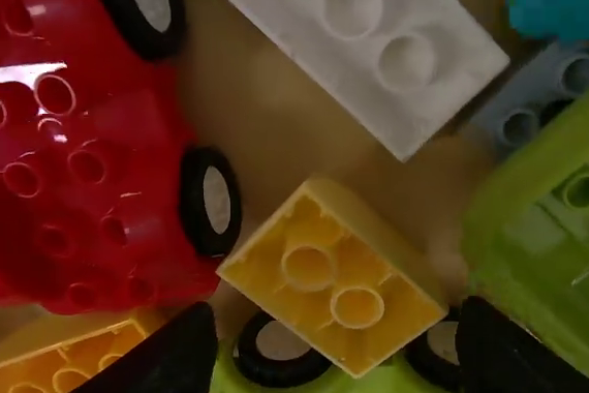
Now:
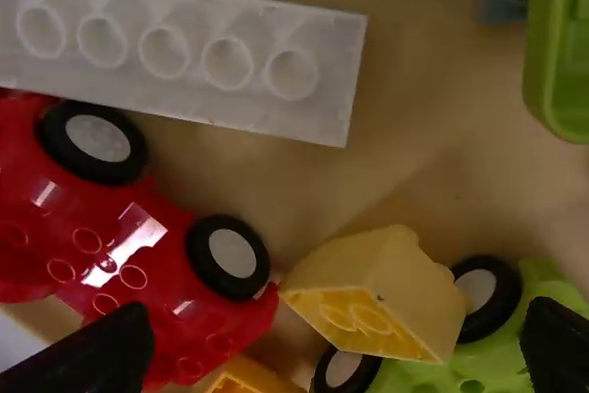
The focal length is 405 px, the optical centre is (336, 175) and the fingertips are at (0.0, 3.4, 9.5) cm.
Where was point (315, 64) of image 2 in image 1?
[430, 71]
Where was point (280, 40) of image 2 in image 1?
[412, 22]
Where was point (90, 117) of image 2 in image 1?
out of view
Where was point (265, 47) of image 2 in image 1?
[395, 18]
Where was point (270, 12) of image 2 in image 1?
out of view
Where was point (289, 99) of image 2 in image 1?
[383, 86]
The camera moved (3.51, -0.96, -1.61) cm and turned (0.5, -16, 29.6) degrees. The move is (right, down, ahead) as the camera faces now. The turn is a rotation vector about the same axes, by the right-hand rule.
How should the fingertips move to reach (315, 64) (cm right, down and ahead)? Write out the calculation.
In image 1: (430, 71)
Lens distortion: small
Corrected for the turn = (430, 71) rotated by (-0.5, 16, -29.6) degrees = (483, 0)
Disparity in x = 483 - 315 = 168 px
Pixels from centre = 483 - 336 = 147 px
Depth = (focal length * move right - pixels from centre * move ahead) / disparity = (405 * 3.51 - 147 * (-1.61)) / 168 = (1421.55 - (-236.67)) / 168 = 1658.22 / 168 = 9.9 cm
Right of the camera = (x - centre x) * depth / focal length = (315 - 336) * 9.9 / 405 = -0.5 cm
Down from the camera = (y - centre y) * depth / focal length = (64 - 175) * 9.9 / 405 = -2.7 cm
From the fingertips = (right, down, depth) - fingertips = (-0.5, -2.7, 9.9) - (0.0, 3.4, 9.5) = (-0.5, -6.1, 0.4) cm
Between the fingers? no
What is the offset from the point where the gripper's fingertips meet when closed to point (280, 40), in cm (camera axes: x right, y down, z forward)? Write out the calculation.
In image 1: (412, 22)
Lens distortion: small
Corrected for the turn = (412, 22) rotated by (-0.5, 16, -29.6) degrees = (438, -32)
Disparity in x = 438 - 280 = 158 px
Pixels from centre = 438 - 336 = 102 px
Depth = (focal length * move right - pixels from centre * move ahead) / disparity = (405 * 3.51 - 102 * (-1.61)) / 158 = (1421.55 - (-164.22)) / 158 = 1585.77 / 158 = 10.0 cm
Right of the camera = (x - centre x) * depth / focal length = (280 - 336) * 10.0 / 405 = -1.4 cm
Down from the camera = (y - centre y) * depth / focal length = (40 - 175) * 10.0 / 405 = -3.3 cm
From the fingertips = (right, down, depth) - fingertips = (-1.4, -3.3, 10.0) - (0.0, 3.4, 9.5) = (-1.4, -6.7, 0.5) cm
Between the fingers? no
